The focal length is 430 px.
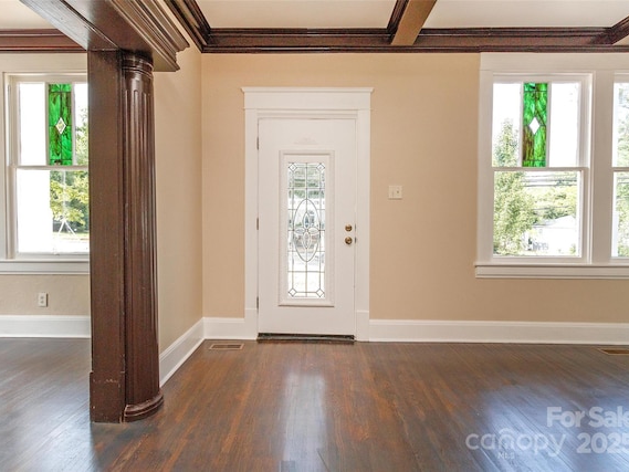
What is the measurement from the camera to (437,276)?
3.75m

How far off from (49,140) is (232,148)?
66.9 inches

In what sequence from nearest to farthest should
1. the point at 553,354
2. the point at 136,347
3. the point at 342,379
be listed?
the point at 136,347
the point at 342,379
the point at 553,354

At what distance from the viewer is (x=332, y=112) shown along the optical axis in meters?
3.69

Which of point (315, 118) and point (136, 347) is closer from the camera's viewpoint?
point (136, 347)

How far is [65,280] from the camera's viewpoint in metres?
3.88

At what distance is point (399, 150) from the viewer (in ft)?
12.2

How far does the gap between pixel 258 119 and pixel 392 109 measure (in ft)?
3.84

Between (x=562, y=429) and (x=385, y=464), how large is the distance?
1036 millimetres

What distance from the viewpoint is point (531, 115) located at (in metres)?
3.75

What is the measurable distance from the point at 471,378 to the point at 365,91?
242 centimetres

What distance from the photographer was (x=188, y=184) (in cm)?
332

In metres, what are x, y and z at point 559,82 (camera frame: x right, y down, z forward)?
(2.14, -1.34, 3.76)

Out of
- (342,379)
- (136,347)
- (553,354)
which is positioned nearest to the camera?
(136,347)

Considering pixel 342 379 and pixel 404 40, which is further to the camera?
pixel 404 40

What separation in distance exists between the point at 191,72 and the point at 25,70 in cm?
163

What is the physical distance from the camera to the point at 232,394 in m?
2.62

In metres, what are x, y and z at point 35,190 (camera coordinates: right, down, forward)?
(-2.55, -0.41, 3.86)

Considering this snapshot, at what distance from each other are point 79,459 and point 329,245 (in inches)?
94.5

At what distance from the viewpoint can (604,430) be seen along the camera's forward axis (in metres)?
2.23

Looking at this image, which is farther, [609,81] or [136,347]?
[609,81]

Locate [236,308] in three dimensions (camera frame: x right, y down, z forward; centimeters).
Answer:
(-70, 65, 380)

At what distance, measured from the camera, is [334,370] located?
3.03 metres
